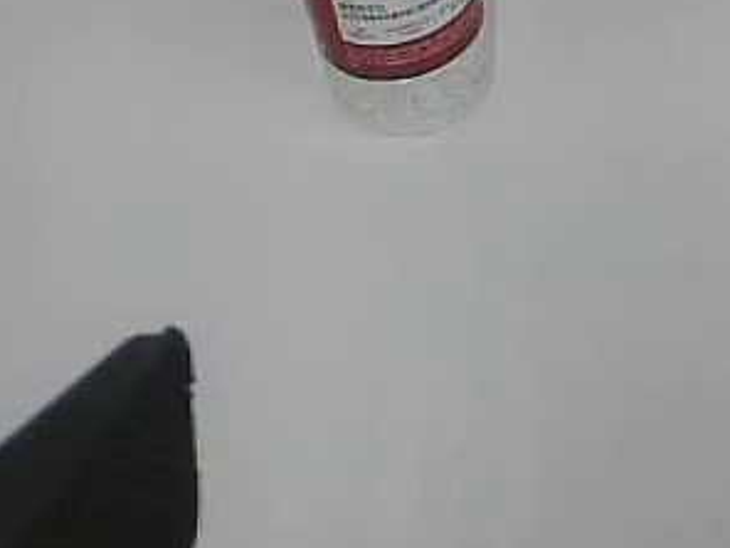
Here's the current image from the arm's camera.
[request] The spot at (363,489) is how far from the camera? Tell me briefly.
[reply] Estimated at 0.384 metres.
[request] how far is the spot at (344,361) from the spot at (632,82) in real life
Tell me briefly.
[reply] About 0.153 metres, straight-line.
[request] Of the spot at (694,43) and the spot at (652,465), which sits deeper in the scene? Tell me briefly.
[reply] Probably the spot at (694,43).
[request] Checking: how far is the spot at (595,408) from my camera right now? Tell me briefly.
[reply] Somewhere near 0.384 metres.
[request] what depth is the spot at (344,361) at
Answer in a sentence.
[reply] I'd estimate 0.409 metres.
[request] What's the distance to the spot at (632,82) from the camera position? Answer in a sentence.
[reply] It's 0.450 metres away.
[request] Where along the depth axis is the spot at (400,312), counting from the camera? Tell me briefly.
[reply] Somewhere near 0.415 metres.
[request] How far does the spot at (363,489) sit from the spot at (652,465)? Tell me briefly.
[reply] About 0.088 metres apart.
